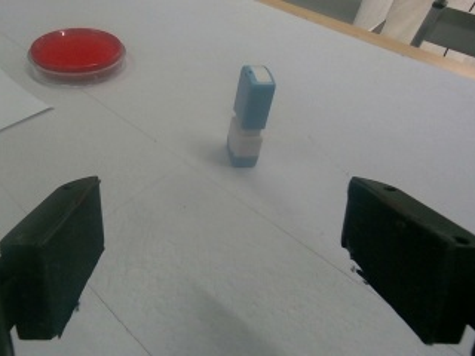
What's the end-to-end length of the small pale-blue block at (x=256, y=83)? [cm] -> 3.6
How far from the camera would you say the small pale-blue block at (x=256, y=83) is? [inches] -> 6.7
